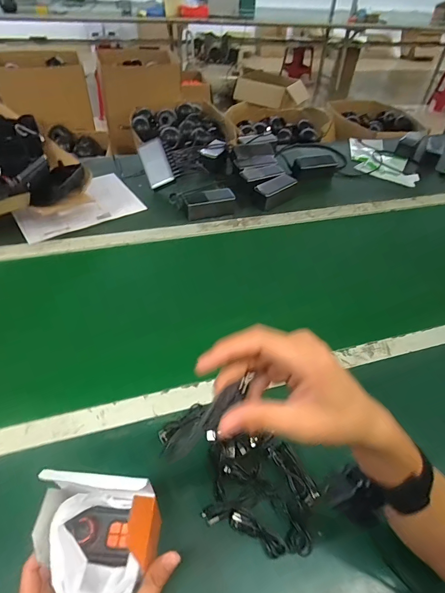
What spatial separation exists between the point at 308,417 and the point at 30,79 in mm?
2673

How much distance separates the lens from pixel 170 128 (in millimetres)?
1885

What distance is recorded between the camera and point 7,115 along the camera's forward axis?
0.99 m

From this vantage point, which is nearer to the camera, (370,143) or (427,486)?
(427,486)

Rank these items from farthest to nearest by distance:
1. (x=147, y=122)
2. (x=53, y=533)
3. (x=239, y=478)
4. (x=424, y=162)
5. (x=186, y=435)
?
(x=147, y=122) → (x=424, y=162) → (x=239, y=478) → (x=53, y=533) → (x=186, y=435)

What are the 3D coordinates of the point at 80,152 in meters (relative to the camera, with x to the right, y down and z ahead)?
(-0.792, -0.805, 1.962)

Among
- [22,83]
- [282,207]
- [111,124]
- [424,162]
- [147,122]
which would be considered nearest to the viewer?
[282,207]

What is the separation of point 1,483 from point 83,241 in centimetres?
51.2

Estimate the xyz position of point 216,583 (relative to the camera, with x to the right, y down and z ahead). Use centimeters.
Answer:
(-0.7, 36.8, 45.1)

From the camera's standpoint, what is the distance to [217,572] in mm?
455

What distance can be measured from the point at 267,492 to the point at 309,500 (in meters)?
0.05

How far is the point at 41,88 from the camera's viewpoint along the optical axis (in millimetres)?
2187

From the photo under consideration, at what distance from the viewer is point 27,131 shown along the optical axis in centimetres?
86.7

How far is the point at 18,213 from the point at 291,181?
698 millimetres

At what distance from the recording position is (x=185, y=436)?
9.70 inches

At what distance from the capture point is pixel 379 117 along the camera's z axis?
232.2 cm

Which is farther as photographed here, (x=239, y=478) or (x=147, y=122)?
(x=147, y=122)

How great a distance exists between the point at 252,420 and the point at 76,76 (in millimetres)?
2596

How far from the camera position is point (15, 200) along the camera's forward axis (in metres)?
0.74

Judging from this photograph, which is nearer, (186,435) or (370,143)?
(186,435)

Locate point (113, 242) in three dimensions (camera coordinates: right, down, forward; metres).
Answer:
(-0.256, -0.128, 0.829)

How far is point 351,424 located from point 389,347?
0.45 m

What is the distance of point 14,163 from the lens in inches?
29.59
